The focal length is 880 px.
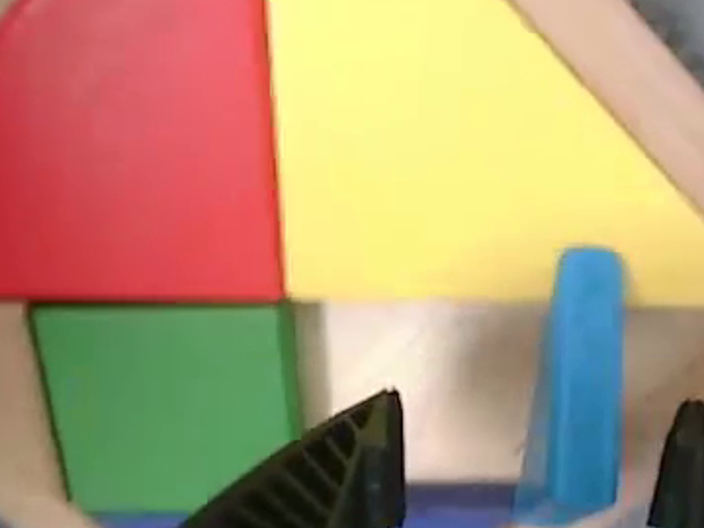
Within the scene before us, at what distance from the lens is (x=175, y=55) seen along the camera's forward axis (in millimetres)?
115

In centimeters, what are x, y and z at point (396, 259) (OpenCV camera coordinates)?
(0.6, -0.1, 12.1)

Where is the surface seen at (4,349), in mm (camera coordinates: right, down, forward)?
(-49, 12, 136)

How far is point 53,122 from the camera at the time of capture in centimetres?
12.1

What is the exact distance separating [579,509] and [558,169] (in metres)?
0.045

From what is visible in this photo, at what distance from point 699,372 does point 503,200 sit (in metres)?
0.042

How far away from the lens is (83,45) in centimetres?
11.6

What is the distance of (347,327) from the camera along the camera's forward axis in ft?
0.444

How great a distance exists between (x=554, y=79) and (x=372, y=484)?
5.6cm

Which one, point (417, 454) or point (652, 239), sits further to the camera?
point (417, 454)

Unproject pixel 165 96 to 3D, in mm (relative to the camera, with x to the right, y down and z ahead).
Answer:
(-23, -21, 117)

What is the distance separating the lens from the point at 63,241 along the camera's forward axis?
127mm

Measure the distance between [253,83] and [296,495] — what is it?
5.1cm

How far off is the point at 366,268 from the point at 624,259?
3.6 cm

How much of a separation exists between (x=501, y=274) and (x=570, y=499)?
31 mm

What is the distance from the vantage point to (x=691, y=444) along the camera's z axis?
4.18 inches

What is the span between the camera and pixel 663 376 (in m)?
0.132

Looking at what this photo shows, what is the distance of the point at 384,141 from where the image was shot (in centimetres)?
11.6

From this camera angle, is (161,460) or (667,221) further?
(161,460)

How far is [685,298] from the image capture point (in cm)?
11.9

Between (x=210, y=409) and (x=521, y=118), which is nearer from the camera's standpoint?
(x=521, y=118)
